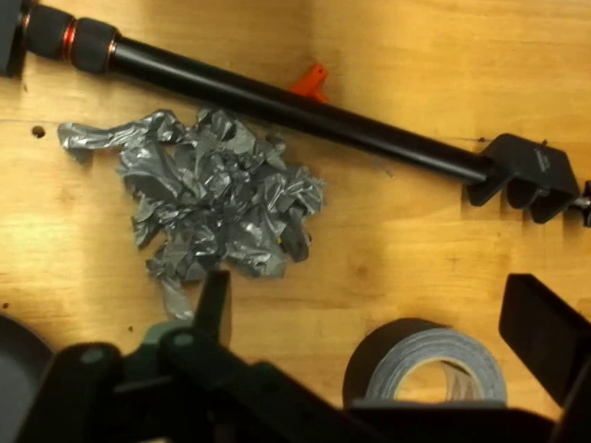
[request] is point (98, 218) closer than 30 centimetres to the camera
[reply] No
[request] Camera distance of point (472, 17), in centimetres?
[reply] Roughly 47.5 centimetres.
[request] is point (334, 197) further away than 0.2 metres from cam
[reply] Yes
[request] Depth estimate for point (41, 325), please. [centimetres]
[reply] It's 37.6 centimetres away.
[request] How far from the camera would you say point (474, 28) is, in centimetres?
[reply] I'd say 47.6 centimetres.
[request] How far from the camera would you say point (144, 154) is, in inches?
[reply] Around 13.7 inches.
